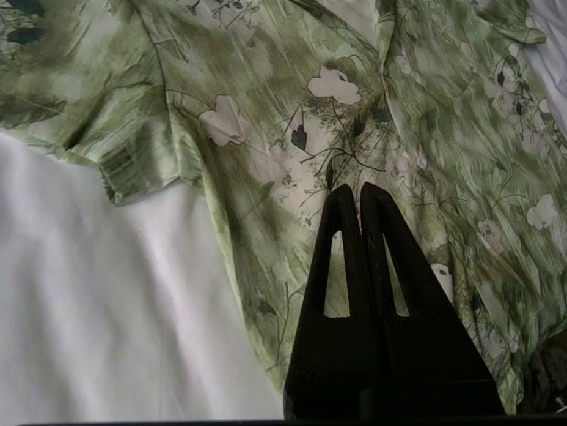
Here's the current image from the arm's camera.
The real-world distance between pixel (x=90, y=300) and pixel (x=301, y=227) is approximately one hundred fifty-seven millimetres.
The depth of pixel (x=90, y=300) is two hundred sixty-four millimetres.
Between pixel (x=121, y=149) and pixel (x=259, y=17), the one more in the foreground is pixel (x=121, y=149).
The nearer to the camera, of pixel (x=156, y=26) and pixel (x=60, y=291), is pixel (x=60, y=291).
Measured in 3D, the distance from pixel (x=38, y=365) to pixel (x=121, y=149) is one hundred thirty-eight millimetres.
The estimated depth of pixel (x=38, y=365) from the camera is two hundred forty-two millimetres.
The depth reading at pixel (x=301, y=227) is three hundred twenty-eight millimetres.
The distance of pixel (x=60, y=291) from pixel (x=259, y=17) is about two hundred eighty millimetres.
